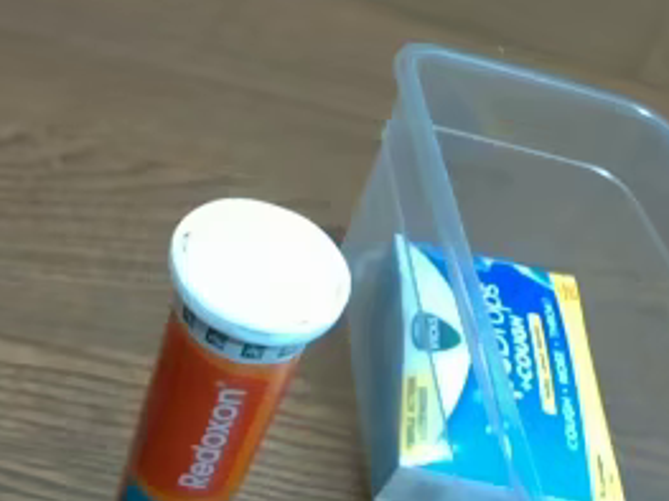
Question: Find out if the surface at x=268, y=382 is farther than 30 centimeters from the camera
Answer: no

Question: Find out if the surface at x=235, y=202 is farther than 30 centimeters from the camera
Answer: no

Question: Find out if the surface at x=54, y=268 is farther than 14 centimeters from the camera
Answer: yes

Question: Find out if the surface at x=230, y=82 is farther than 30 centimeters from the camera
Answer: yes

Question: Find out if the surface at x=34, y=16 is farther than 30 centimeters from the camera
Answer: yes

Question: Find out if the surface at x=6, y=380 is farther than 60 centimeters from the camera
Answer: no

